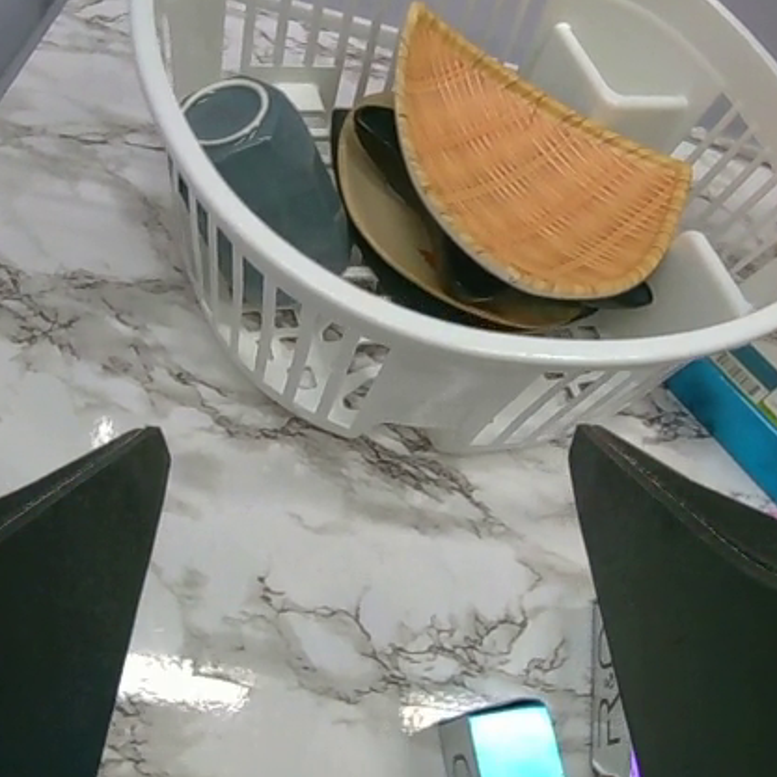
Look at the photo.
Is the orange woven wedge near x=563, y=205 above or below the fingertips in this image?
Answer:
above
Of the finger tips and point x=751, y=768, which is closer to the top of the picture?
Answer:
the finger tips
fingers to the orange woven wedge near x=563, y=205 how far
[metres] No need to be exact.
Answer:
approx 0.38 m
